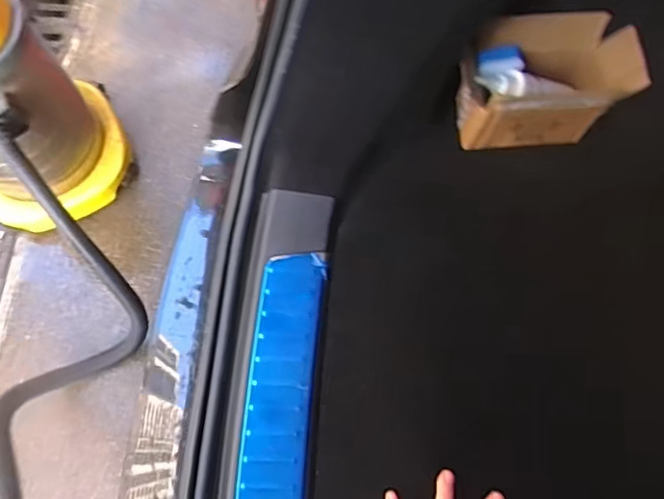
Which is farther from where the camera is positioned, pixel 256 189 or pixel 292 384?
pixel 256 189

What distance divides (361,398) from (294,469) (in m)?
0.101

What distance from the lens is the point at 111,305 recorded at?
1313mm

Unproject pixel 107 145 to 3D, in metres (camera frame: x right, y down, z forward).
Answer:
(-0.551, -0.254, 1.314)

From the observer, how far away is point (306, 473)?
55.6cm

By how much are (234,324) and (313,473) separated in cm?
17.8

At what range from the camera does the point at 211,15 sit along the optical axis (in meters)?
1.580

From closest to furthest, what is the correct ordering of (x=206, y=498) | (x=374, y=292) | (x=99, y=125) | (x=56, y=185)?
1. (x=206, y=498)
2. (x=374, y=292)
3. (x=56, y=185)
4. (x=99, y=125)

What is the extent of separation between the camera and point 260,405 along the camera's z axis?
570 millimetres

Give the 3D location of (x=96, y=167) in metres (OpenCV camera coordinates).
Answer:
(-0.576, -0.201, 1.313)

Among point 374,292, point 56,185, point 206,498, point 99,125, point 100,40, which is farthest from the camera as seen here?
point 100,40

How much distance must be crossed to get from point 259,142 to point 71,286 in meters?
0.900

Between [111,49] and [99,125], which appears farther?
[111,49]

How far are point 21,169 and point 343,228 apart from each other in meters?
0.695

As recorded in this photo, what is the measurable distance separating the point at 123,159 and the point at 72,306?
37.9 centimetres

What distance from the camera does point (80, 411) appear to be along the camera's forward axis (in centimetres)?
121.7

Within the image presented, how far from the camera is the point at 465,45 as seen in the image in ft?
1.796

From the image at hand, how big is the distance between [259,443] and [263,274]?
181mm

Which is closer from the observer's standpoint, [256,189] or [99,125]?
[256,189]

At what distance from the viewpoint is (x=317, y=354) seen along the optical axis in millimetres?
591

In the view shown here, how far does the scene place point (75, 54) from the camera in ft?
4.874

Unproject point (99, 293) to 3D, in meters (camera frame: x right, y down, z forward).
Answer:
(-0.565, 0.106, 1.308)

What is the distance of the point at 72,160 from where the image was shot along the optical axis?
1.232m
